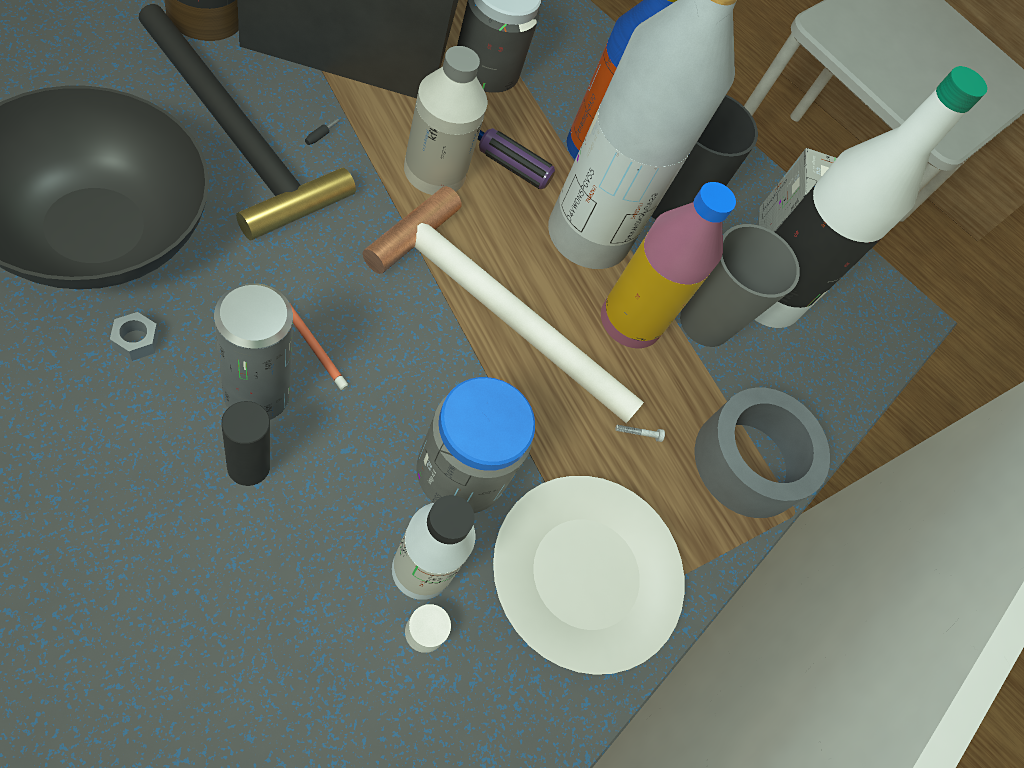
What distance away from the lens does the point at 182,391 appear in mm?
706

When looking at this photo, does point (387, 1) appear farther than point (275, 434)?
Yes

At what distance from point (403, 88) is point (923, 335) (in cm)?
61.1

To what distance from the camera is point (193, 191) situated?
2.456 feet

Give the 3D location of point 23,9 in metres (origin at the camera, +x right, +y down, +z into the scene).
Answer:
(-0.473, -0.362, 0.839)

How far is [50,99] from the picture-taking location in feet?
2.398

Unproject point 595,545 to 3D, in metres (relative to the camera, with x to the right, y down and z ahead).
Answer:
(0.070, 0.135, 0.727)

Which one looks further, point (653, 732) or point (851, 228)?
point (653, 732)

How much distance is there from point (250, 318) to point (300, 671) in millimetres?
259

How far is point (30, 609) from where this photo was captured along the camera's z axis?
60.9cm

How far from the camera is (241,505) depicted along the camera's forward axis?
67.6 centimetres

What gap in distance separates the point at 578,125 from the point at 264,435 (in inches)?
18.94

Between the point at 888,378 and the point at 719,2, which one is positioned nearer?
the point at 719,2

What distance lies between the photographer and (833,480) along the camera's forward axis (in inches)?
71.62

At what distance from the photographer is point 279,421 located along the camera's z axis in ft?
2.344

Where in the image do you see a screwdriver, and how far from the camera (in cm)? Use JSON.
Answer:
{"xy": [516, 158], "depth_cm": 87.0}

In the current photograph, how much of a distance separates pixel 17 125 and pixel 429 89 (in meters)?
0.346

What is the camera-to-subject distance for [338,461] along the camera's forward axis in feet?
2.333
